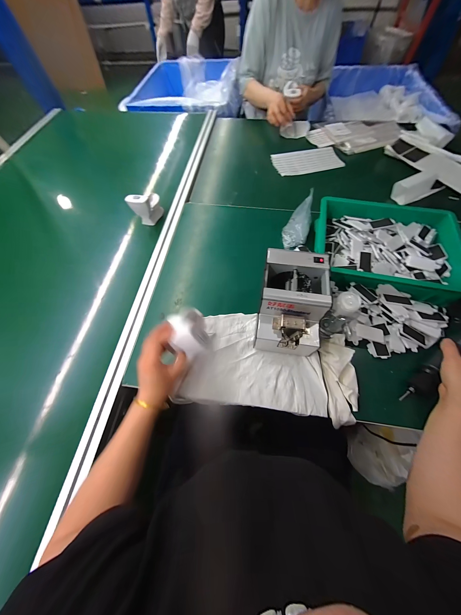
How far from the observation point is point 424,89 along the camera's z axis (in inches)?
40.12

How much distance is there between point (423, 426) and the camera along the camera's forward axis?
0.390 m

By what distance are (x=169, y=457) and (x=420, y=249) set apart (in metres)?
0.859

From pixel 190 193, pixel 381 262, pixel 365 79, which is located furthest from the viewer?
pixel 365 79

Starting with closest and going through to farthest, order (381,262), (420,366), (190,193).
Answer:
(420,366)
(381,262)
(190,193)

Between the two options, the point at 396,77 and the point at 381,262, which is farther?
the point at 396,77

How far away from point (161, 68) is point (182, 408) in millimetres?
1918

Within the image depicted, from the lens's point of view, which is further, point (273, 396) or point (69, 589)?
point (273, 396)

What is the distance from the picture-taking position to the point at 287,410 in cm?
42.1

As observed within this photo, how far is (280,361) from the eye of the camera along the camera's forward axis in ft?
1.521

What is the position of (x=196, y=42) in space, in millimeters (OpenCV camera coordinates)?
(-221, -1745, 1353)

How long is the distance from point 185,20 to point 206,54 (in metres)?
0.204

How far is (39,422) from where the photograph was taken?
4.107ft

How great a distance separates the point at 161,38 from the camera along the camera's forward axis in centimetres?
153.6

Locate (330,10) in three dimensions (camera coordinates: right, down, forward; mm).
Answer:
(383, -1132, 784)

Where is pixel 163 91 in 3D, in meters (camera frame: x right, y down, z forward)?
(-0.434, -1.397, 1.327)

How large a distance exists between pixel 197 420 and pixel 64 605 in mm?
486

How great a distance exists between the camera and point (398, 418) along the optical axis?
40.6 cm

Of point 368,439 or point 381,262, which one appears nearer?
point 381,262

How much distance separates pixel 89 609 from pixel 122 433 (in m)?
0.214

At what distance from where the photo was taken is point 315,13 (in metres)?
0.769

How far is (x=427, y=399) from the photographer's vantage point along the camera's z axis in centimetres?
39.6

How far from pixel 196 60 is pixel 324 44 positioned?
83.1cm
